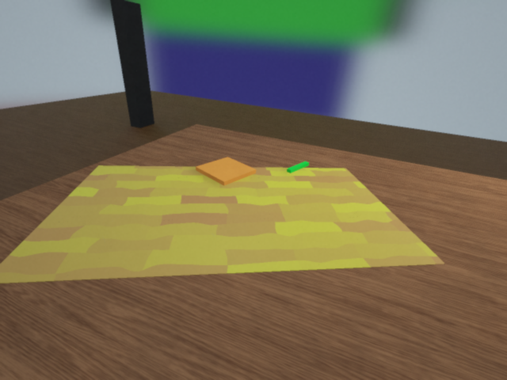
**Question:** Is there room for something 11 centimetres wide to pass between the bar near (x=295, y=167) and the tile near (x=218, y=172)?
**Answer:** No

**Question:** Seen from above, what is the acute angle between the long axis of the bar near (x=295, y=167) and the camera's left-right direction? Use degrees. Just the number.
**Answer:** 45

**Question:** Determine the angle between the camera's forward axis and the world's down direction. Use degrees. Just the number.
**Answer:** 61

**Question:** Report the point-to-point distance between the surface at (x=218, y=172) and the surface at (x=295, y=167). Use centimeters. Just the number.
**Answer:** 19

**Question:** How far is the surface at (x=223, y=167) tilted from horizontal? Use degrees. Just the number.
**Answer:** 0

